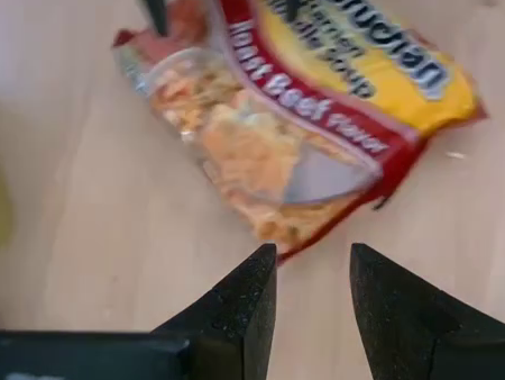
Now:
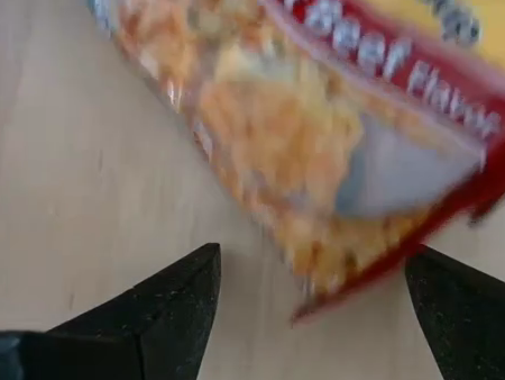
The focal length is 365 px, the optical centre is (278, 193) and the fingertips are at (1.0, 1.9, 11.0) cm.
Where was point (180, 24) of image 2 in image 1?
[190, 91]
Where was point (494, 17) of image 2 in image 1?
[384, 82]
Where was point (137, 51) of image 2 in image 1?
[164, 108]
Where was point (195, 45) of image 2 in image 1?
[199, 104]
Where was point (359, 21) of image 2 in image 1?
[300, 88]
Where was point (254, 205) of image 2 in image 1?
[235, 200]
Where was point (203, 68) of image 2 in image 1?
[204, 118]
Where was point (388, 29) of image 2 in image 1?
[318, 91]
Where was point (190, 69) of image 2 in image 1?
[196, 119]
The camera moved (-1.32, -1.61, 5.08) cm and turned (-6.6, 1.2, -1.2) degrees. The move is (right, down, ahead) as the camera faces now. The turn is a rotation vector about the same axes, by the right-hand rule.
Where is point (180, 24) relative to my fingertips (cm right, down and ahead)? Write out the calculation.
Same point in image 1: (190, 91)
Lens distortion: small, but the parallax is too slight for a reliable depth
Estimated depth ≈ 9.4 cm
Right of the camera = (x - centre x) × depth / focal length = (180 - 278) × 9.4 / 365 = -2.5 cm
Down from the camera = (y - centre y) × depth / focal length = (24 - 193) × 9.4 / 365 = -4.4 cm
From the fingertips = (right, down, depth) - fingertips = (-2.5, -4.4, 9.4) - (1.0, 1.9, 11.0) = (-3.5, -6.3, -1.6) cm
If I closed now, would that point be between the fingertips? no
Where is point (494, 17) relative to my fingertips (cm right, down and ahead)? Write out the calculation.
Same point in image 1: (384, 82)
Lens distortion: small
With the camera's turn undone = (384, 82) rotated by (6.6, -1.2, 1.2) degrees = (383, 37)
Shift in x = 383 - 494 = -111 px
Pixels from centre = 383 - 278 = 105 px
Depth = (focal length × move right - pixels from centre × move ahead) / shift = (365 × (-1.32) - 105 × 5.08) / (-111) = (-481.8 - 533.4) / (-111) = -1015.2 / (-111) = 9.1 cm
Right of the camera = (x - centre x) × depth / focal length = (494 - 278) × 9.1 / 365 = 5.4 cm
Down from the camera = (y - centre y) × depth / focal length = (17 - 193) × 9.1 / 365 = -4.4 cm
From the fingertips = (right, down, depth) - fingertips = (5.4, -4.4, 9.1) - (1.0, 1.9, 11.0) = (4.4, -6.3, -1.9) cm
If I closed now, would that point be between the fingertips? no
